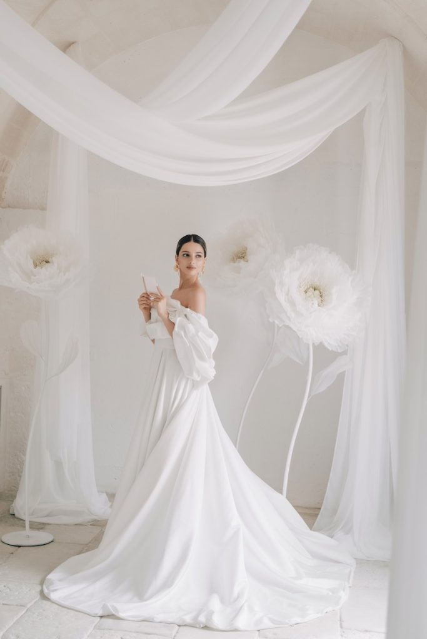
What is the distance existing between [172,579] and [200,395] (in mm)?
969

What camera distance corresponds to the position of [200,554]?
3471 mm

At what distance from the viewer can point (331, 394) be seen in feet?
17.3

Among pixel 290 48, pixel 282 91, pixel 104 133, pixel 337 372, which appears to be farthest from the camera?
pixel 290 48

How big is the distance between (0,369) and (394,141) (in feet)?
11.3

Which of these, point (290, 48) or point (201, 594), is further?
point (290, 48)

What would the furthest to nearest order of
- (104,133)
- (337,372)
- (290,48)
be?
(290,48) → (337,372) → (104,133)

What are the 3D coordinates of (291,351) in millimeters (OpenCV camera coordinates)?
(525, 214, 4676)

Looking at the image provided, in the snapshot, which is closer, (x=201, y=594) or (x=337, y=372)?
(x=201, y=594)

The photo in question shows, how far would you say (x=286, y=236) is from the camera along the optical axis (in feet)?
17.6

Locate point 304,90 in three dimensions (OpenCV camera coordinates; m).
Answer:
(0.50, -1.25, 3.75)

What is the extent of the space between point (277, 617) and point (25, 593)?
4.22 ft

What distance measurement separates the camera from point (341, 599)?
3.56 meters

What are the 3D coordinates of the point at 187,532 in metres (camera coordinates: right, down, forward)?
(-0.13, 1.07, 3.45)

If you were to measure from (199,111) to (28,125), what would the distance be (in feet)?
9.29

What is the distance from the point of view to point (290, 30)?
9.66 feet

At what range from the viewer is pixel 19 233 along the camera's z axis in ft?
14.2

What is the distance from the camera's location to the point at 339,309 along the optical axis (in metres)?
3.94

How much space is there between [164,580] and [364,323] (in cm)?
195

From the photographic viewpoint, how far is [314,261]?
13.2ft

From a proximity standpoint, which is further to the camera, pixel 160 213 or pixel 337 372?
pixel 160 213

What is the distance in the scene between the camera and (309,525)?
16.1 ft

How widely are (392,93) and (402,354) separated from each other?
1.64 metres
